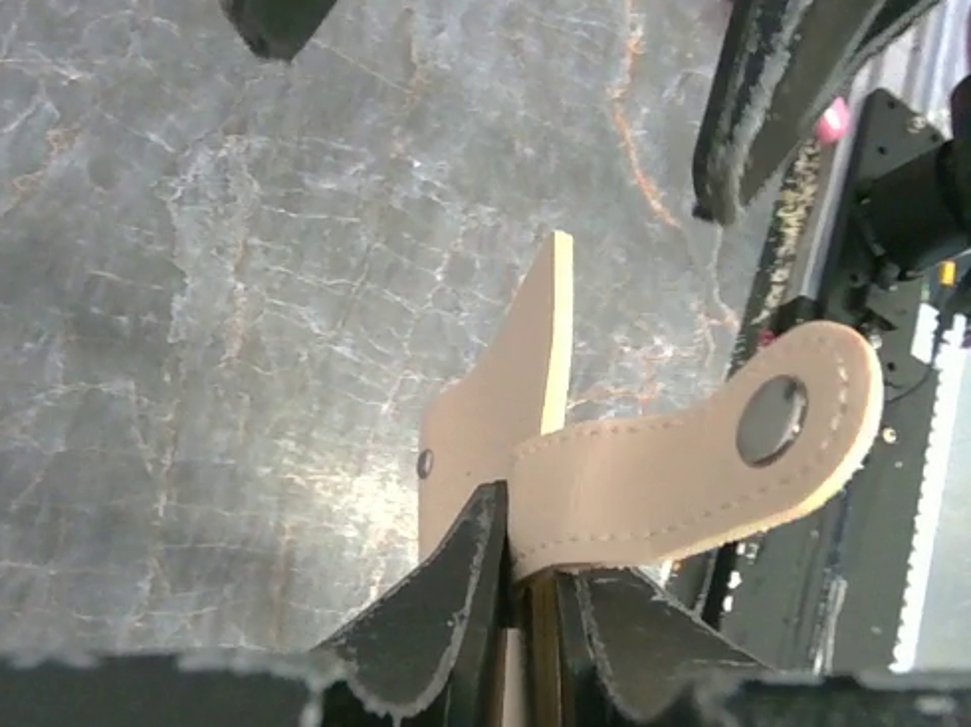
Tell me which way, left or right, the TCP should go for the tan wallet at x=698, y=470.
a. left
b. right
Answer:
b.
